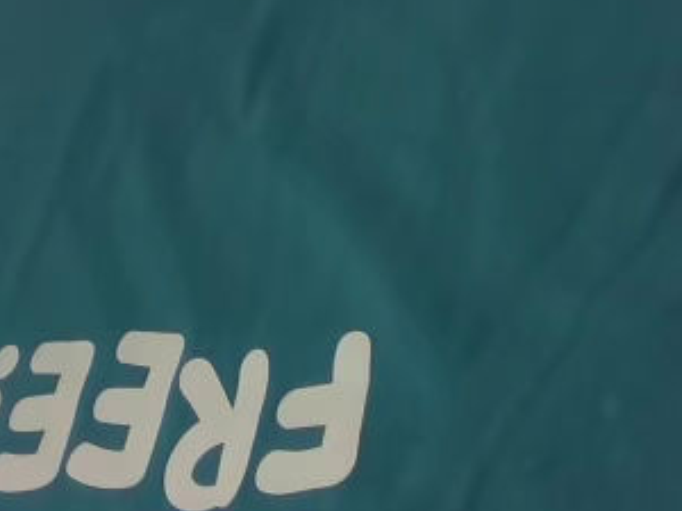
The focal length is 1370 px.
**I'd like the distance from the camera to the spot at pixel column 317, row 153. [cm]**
About 44.5 cm

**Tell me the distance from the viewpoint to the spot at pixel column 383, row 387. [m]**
About 0.383 m

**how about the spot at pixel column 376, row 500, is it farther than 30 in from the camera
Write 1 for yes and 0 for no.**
0

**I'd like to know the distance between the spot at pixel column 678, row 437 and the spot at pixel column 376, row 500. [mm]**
About 82 mm

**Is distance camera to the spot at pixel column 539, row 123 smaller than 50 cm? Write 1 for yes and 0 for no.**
1

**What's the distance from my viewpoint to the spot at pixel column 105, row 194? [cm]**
About 50.1 cm

